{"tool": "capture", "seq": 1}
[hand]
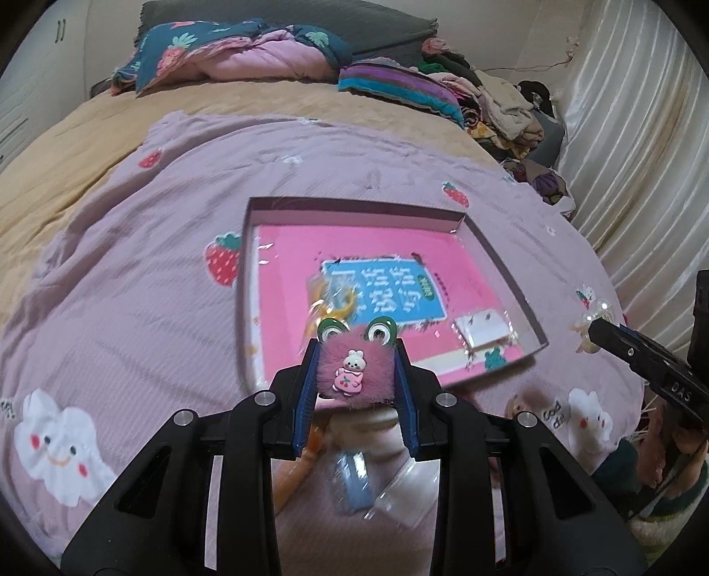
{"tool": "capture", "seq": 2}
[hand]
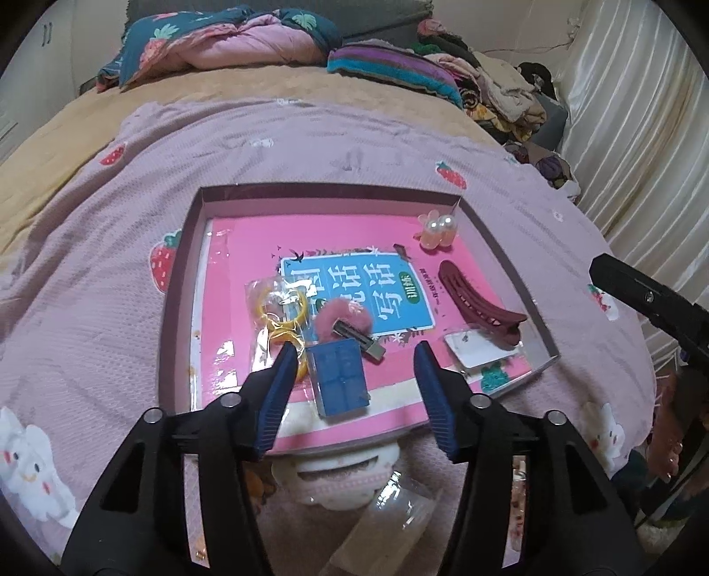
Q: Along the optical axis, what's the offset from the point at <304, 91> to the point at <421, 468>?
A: about -44.5 centimeters
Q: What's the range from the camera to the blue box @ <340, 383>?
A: about 15.1 centimeters
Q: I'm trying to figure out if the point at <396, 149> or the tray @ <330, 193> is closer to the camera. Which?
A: the tray @ <330, 193>
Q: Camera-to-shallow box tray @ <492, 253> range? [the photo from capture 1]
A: about 33.4 centimeters
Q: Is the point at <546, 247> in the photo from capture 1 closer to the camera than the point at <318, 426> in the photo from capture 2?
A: no
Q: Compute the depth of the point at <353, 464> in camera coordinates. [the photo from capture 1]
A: about 15.3 centimeters
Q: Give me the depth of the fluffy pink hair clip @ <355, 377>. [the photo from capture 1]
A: about 9.9 centimeters
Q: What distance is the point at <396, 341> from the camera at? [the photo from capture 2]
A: about 21.0 centimeters
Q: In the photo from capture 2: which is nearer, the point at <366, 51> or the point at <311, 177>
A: the point at <311, 177>
